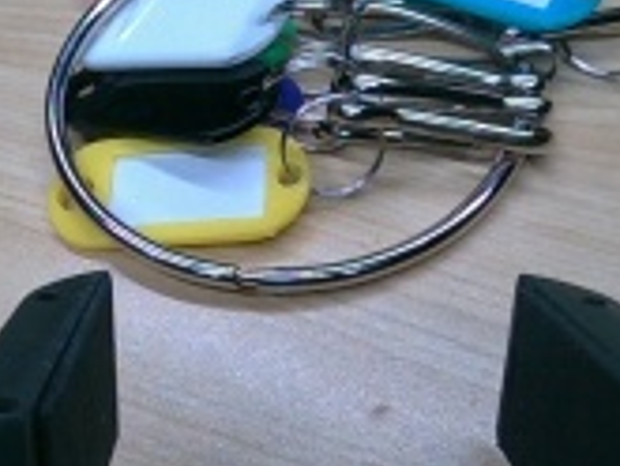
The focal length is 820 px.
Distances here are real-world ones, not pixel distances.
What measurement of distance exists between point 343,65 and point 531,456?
8.0cm

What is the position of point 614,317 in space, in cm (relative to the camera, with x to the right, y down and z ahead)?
(3.1, 0.9, 8.6)

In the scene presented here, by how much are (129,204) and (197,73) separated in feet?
0.086

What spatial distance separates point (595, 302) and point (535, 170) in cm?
6.0

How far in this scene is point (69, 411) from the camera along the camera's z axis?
0.244 ft

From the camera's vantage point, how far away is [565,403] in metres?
0.084

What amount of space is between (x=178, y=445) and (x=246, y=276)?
0.096ft

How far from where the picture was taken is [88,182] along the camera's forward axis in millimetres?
146

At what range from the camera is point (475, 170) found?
14.6cm

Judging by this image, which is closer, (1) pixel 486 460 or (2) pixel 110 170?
(1) pixel 486 460

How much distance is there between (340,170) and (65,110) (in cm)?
5.2

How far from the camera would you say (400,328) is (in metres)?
0.129

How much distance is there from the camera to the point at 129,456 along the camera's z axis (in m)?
0.119

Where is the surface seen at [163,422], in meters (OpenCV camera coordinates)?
(-0.022, 0.029, 0.122)

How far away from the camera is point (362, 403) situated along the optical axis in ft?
0.400

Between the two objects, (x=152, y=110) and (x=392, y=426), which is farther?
(x=152, y=110)

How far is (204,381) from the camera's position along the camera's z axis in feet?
0.413

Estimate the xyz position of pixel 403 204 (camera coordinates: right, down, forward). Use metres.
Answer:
(0.016, -0.005, 0.143)

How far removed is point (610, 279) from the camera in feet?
0.434

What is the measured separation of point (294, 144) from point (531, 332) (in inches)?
2.56

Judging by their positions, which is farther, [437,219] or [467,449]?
[437,219]
